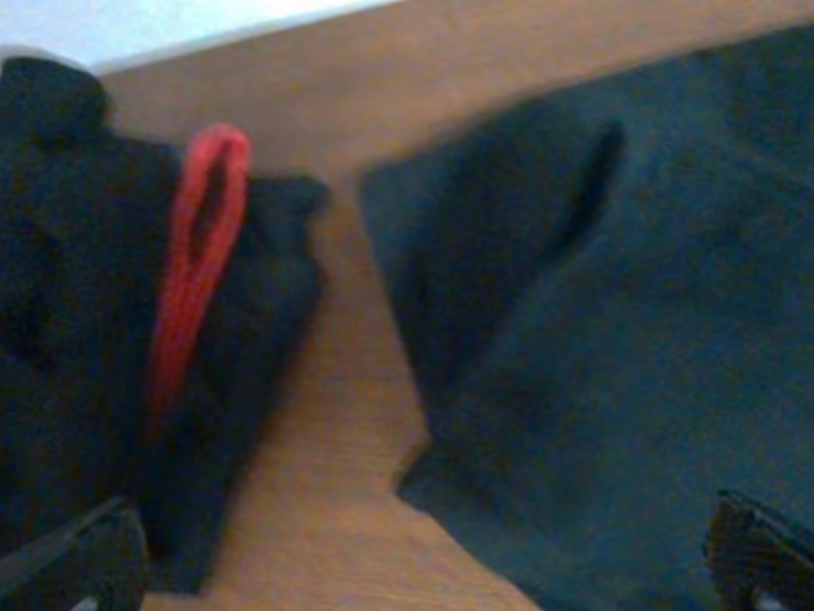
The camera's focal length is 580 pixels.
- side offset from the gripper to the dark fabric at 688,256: 93 millimetres right
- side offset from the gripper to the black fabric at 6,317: 151 millimetres left
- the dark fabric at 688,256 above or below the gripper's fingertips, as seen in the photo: above
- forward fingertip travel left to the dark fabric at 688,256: 126 millimetres
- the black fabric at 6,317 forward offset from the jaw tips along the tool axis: 114 millimetres
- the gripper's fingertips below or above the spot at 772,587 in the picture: above
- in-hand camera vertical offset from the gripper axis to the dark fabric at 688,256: 2 millimetres up
